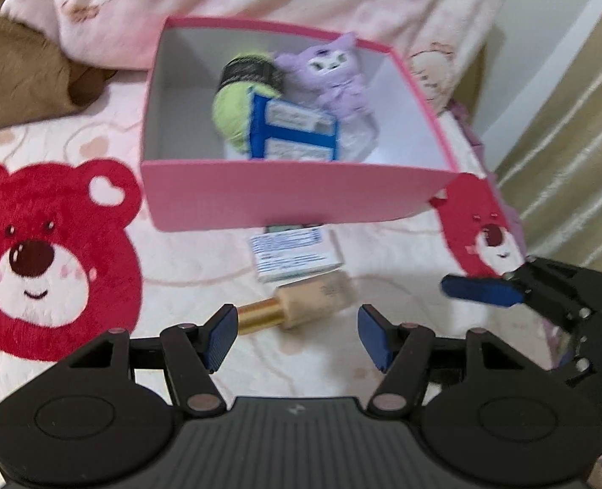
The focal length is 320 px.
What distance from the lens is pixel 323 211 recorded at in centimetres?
30.1

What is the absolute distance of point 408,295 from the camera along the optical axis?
1.065 feet

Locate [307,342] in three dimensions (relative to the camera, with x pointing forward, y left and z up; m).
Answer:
(0.275, -0.006, -0.088)

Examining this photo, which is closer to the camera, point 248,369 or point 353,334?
point 248,369

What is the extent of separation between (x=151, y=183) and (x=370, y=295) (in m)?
0.23

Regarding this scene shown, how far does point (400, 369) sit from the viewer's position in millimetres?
74

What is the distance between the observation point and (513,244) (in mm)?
413

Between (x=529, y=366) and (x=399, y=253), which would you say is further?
(x=399, y=253)

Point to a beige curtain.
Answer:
[567, 124]

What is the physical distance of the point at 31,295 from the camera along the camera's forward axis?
203 mm

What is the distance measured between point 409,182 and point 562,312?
0.18m

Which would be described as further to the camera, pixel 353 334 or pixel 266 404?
pixel 353 334

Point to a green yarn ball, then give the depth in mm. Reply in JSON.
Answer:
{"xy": [232, 107], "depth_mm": 282}

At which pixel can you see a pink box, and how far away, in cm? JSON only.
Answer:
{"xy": [292, 196], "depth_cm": 25.8}

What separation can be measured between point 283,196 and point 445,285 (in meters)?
0.14

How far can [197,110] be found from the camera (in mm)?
336

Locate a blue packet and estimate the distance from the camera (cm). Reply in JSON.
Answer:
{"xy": [294, 132], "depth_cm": 29.5}

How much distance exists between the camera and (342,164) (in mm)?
226

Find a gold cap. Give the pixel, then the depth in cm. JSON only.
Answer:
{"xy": [260, 316], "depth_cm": 25.6}

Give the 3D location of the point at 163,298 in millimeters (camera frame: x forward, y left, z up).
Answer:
(250, 117, -47)

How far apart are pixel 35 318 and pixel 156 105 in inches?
8.88

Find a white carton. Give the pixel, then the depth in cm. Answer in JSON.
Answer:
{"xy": [294, 257], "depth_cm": 28.6}

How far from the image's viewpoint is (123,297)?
0.24m
